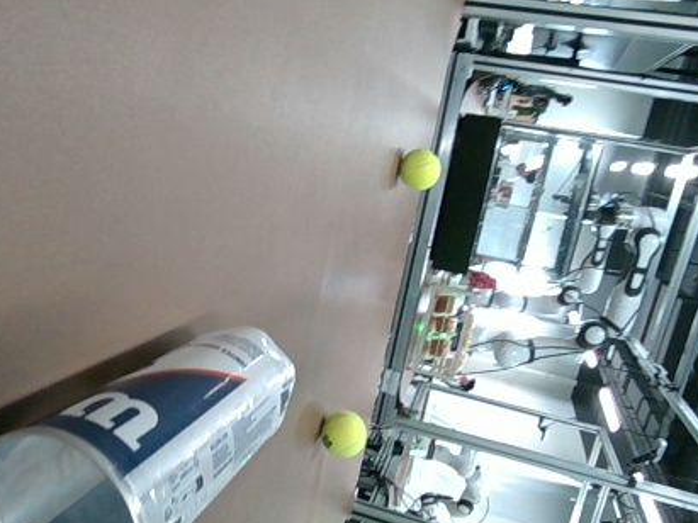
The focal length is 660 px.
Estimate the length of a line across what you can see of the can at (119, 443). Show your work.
True size ≈ 7.2 cm
Edges: (76, 402), (196, 516)
Size in pixels = √((196 − 76)² + (516 − 402)²) = 166 px
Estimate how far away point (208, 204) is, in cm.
39.9
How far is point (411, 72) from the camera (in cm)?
98.9
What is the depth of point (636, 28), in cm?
125.0
